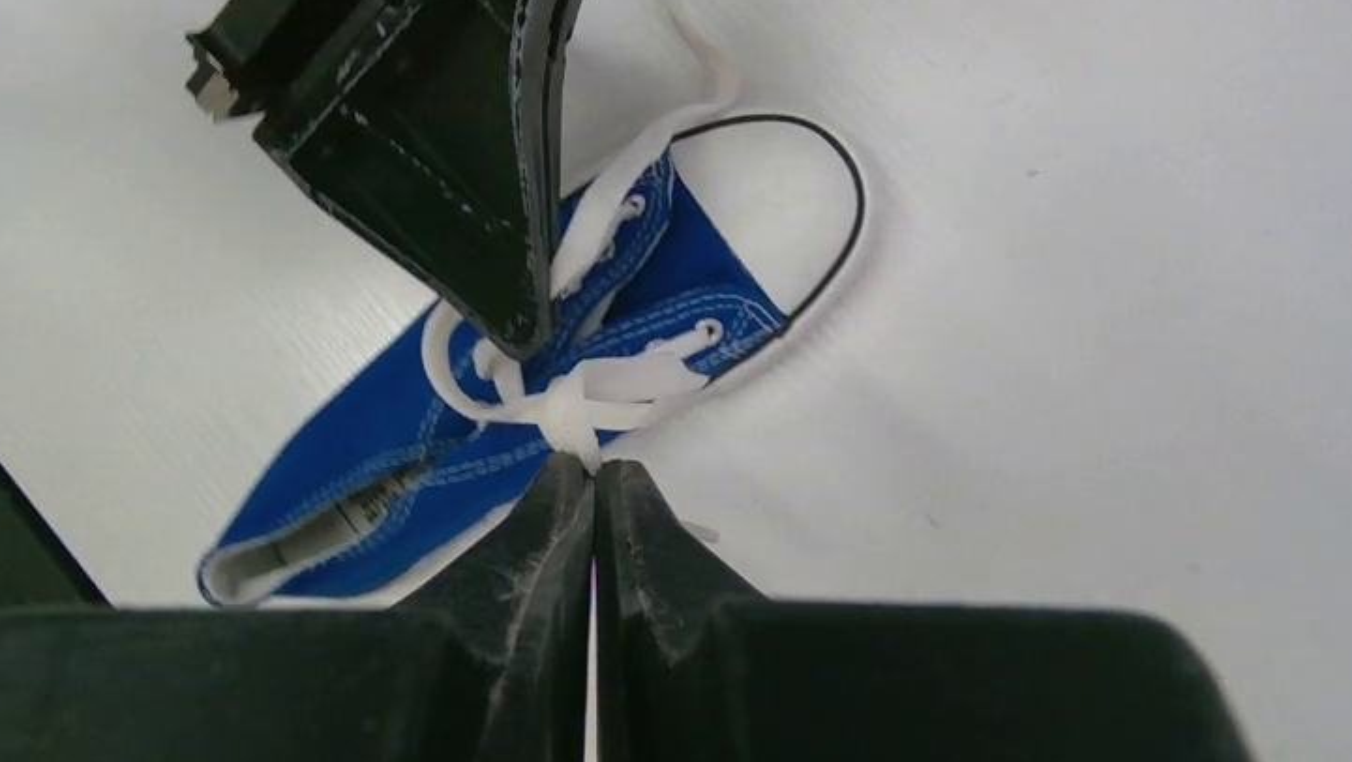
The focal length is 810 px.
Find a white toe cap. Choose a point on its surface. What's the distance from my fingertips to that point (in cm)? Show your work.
Where the fingertips would meet: pixel (595, 475), depth ≈ 14.9 cm
White toe cap: pixel (767, 192), depth ≈ 25.9 cm
Ahead = object depth - fingertip depth = 25.9 - 14.9 = 11.0 cm
Right of the fingertips ≈ 5.4 cm
Down from the fingertips ≈ -7.7 cm
Straight-line distance = sqrt(ahead^2 + right^2 + down^2) = sqrt(11.0^2 + 5.4^2 + (-7.7)^2) = 14.5 cm
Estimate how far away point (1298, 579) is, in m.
0.264
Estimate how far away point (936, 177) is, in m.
0.287
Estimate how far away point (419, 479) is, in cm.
26.1
